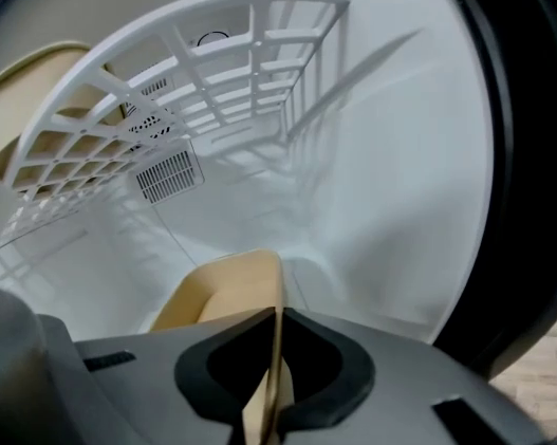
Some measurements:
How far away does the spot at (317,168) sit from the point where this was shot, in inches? 5.4 in from the camera.
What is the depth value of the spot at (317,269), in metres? 0.204 m, roughly.
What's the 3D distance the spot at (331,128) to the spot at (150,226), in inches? Somewhere around 10.7 in.
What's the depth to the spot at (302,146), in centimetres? Depth: 15.0 cm.
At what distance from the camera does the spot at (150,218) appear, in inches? Its depth is about 8.2 in.
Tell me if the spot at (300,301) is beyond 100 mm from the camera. yes
